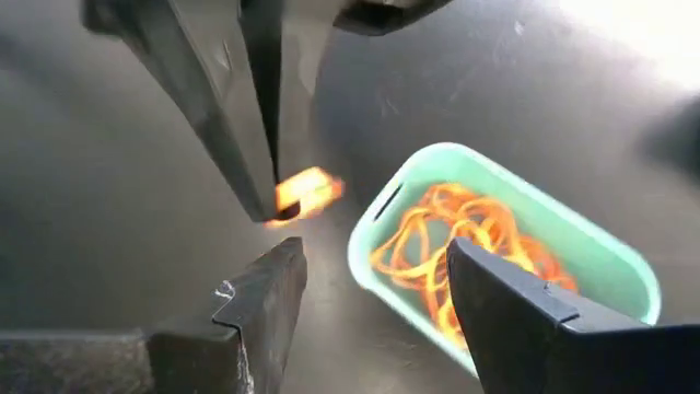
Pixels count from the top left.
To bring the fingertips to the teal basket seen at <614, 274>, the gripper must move 0.142 meters to the right, 0.057 meters down and 0.079 meters forward.
